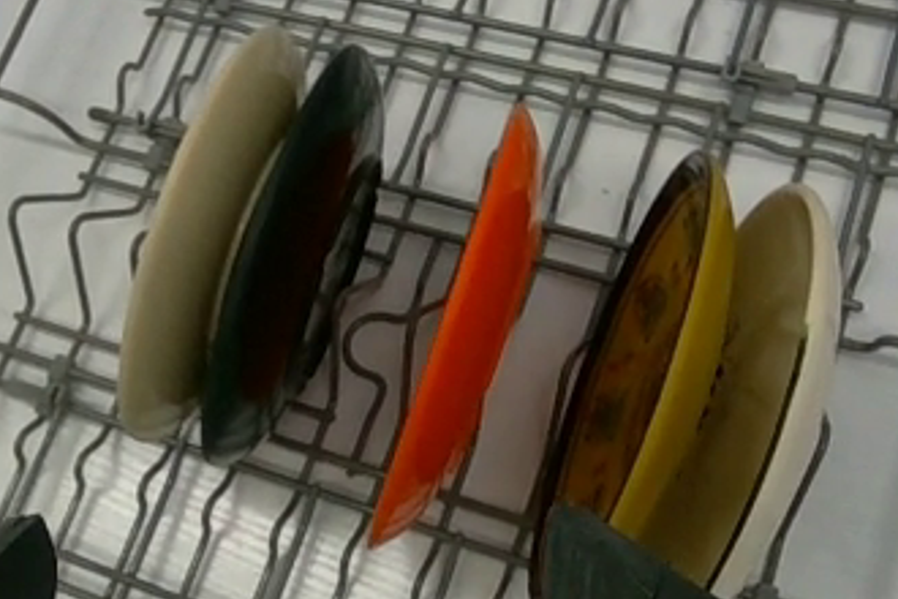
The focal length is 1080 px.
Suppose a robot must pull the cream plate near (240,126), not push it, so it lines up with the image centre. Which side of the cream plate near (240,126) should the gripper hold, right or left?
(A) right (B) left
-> A
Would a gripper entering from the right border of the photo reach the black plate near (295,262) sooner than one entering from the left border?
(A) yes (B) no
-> B
